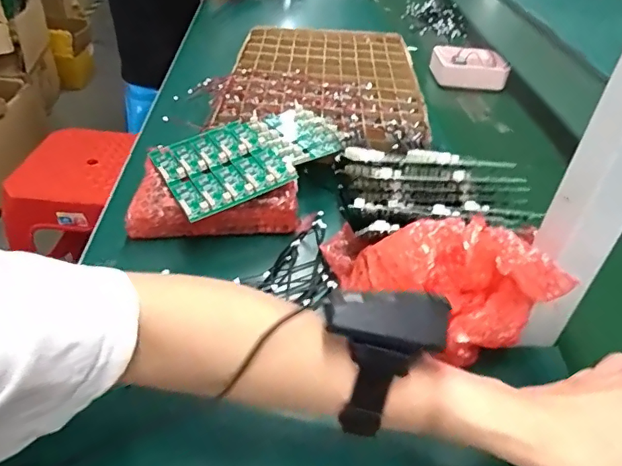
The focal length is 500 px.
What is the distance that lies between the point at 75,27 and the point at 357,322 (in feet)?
8.654

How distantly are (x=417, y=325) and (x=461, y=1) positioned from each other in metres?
2.359

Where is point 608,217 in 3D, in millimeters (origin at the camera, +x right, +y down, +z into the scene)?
(212, -11, 359)

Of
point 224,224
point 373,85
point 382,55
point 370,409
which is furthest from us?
point 382,55

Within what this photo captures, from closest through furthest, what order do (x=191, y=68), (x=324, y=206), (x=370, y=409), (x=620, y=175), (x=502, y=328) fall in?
(x=370, y=409) < (x=620, y=175) < (x=502, y=328) < (x=324, y=206) < (x=191, y=68)

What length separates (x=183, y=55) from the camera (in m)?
1.288

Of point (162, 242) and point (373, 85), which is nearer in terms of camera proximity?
point (162, 242)

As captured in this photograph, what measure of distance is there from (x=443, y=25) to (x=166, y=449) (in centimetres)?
110.7

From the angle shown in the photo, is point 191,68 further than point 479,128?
Yes

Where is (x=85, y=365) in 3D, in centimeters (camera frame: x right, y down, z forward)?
(-12.1, 7.1, 27.1)

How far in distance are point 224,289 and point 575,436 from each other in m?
0.225

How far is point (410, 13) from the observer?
4.079ft

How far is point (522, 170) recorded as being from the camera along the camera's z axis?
2.290ft

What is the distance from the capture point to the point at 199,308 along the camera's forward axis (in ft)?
1.037

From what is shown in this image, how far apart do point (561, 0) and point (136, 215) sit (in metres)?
2.090

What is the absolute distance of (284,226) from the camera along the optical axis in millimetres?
541

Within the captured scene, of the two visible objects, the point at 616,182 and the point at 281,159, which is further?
the point at 281,159

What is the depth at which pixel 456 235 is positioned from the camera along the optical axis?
0.404 metres

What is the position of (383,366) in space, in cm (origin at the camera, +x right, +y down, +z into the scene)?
(4.2, 7.8, 29.2)

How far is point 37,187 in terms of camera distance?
1078 millimetres

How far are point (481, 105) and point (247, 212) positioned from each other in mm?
526

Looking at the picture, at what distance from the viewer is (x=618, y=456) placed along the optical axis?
0.938 feet

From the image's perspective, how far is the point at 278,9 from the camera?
129.4 centimetres
